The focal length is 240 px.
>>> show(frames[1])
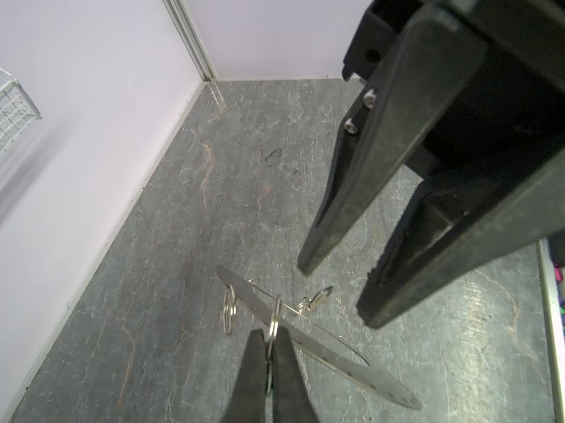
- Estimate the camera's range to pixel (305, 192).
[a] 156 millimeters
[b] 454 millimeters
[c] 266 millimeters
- [b] 454 millimeters
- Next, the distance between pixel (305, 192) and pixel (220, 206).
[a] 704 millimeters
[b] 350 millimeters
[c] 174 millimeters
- [c] 174 millimeters
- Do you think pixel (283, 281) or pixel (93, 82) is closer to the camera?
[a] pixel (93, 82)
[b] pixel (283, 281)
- [b] pixel (283, 281)
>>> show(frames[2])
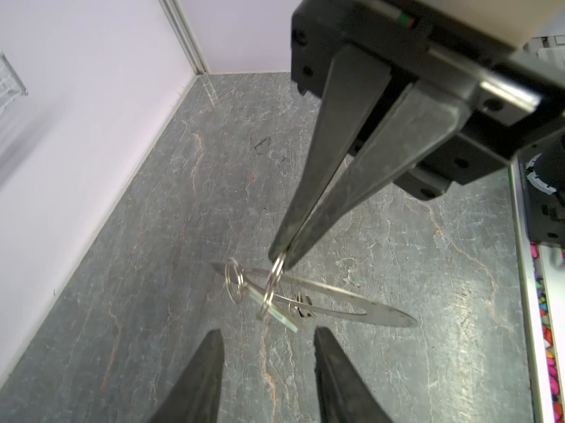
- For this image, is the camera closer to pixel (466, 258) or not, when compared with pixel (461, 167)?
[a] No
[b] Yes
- [a] No
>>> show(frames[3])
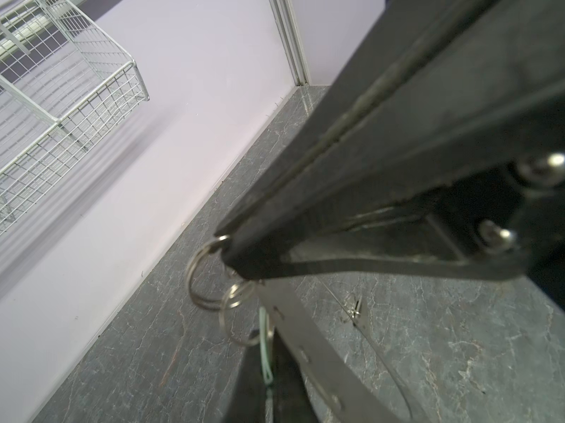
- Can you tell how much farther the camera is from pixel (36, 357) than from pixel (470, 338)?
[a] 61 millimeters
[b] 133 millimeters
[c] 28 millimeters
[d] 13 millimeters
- [b] 133 millimeters
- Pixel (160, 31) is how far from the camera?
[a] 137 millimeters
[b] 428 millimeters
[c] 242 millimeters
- [b] 428 millimeters
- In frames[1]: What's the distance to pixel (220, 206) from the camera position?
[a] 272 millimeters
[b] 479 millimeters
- [b] 479 millimeters
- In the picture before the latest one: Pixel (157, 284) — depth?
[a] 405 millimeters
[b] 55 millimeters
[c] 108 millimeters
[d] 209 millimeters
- [a] 405 millimeters
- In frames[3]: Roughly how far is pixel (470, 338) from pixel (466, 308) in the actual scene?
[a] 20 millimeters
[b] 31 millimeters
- [b] 31 millimeters
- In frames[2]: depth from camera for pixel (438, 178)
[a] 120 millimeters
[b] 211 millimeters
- [a] 120 millimeters
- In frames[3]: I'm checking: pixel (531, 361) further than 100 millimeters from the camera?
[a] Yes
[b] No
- [a] Yes
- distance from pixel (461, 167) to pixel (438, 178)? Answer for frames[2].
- 11 millimeters
